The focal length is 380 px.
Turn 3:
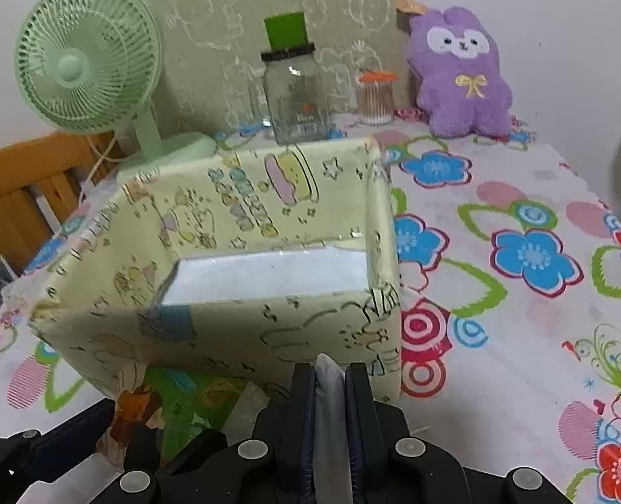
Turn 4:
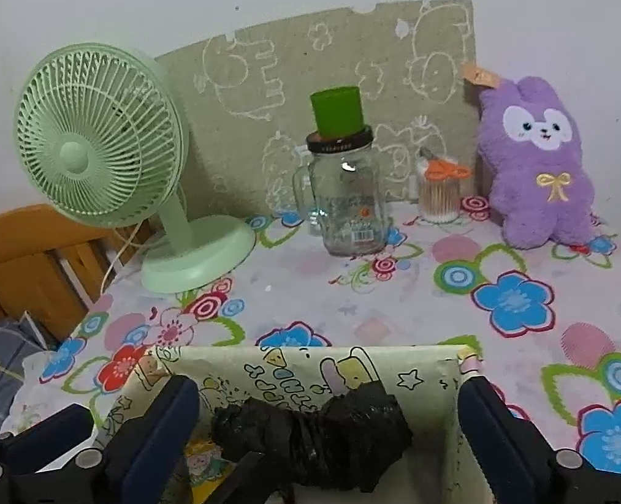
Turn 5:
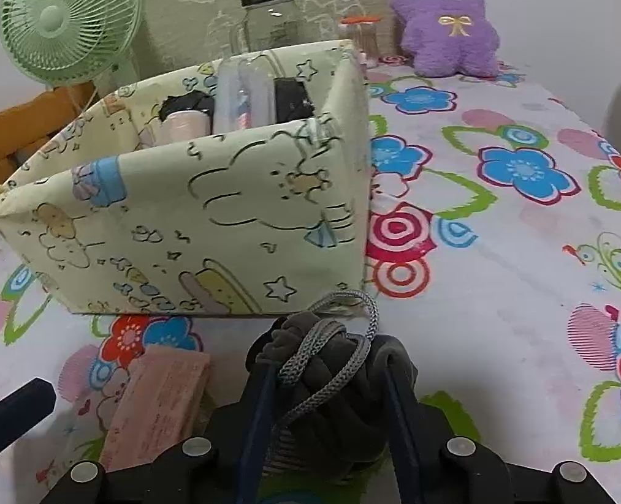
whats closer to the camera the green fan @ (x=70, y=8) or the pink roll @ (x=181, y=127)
pink roll
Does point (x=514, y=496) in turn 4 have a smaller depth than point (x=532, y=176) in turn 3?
Yep.
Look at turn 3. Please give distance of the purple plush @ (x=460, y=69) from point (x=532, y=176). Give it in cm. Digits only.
17.7
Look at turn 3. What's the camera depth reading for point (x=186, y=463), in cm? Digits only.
10.3
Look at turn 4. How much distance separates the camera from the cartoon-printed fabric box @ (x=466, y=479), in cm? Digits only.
12.8
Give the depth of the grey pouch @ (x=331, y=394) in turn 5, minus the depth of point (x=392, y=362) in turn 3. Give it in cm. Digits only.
-4.7
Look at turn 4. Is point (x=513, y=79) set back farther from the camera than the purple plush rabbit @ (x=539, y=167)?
Yep.
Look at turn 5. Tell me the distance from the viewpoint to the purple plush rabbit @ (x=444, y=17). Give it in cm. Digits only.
39.8
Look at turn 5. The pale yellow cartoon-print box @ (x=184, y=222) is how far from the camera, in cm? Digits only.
14.3
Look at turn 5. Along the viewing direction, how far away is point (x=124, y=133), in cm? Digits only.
26.3
